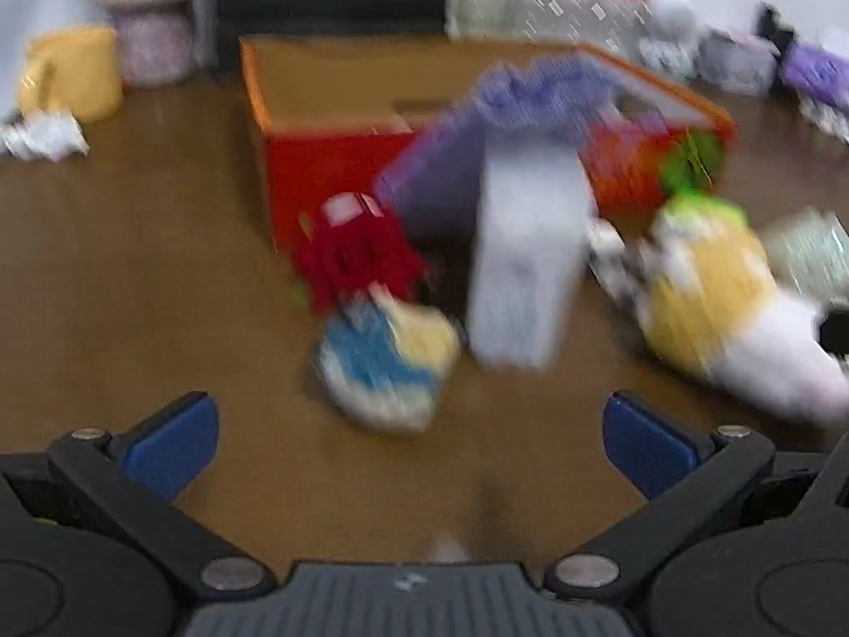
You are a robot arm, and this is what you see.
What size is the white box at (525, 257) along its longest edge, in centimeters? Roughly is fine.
10 centimeters.
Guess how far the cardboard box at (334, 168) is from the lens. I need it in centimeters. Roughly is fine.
31 centimeters.
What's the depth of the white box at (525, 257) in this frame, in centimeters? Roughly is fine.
23 centimeters.
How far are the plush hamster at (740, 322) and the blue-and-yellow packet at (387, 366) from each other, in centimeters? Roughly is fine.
15 centimeters.
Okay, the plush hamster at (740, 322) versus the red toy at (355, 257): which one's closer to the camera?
The plush hamster.
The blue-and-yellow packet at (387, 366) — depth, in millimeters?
230 millimeters.
